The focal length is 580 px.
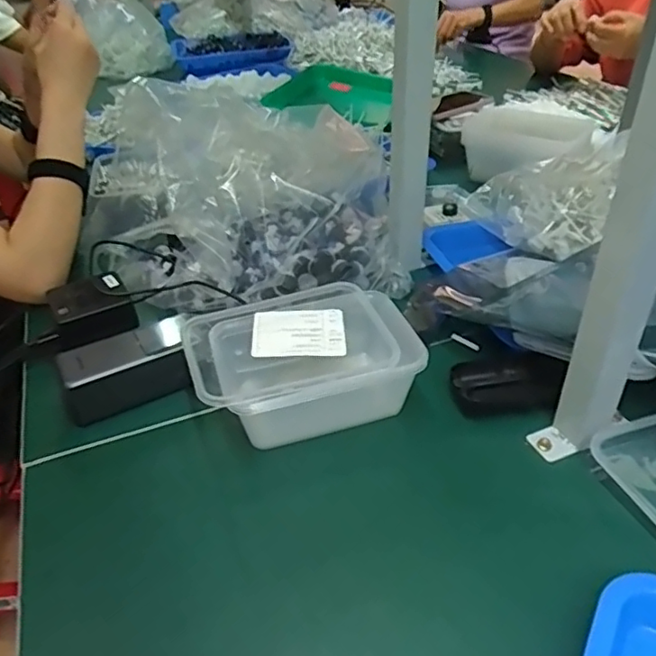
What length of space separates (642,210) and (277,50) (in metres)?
1.41

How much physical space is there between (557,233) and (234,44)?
51.43 inches

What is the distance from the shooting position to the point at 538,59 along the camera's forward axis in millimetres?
1373

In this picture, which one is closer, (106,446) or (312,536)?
(312,536)

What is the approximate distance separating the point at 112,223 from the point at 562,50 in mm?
1152

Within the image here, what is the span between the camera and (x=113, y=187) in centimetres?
78.7

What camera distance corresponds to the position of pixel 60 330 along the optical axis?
1.910 ft

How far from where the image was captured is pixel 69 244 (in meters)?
0.68

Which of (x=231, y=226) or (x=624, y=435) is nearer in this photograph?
(x=624, y=435)

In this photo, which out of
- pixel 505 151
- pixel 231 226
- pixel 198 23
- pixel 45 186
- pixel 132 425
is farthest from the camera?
pixel 198 23

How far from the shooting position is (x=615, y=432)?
1.569 feet

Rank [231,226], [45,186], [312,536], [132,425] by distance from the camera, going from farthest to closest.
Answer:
1. [231,226]
2. [45,186]
3. [132,425]
4. [312,536]

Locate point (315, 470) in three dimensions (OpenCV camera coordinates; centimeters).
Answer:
(-1.0, 11.3, 46.9)

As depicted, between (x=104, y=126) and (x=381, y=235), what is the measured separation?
63.8cm

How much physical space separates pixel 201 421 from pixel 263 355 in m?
0.09

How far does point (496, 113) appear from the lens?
0.94m

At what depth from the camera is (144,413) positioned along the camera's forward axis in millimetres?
535

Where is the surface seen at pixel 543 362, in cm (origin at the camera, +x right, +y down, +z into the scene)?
(19.8, 3.2, 54.4)

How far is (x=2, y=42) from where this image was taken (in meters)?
1.57

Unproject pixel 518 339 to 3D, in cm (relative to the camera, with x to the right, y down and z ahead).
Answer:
(17.2, 1.0, 53.3)

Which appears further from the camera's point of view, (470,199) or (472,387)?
(470,199)

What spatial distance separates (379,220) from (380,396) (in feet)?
0.95

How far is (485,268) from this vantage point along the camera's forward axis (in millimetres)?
649
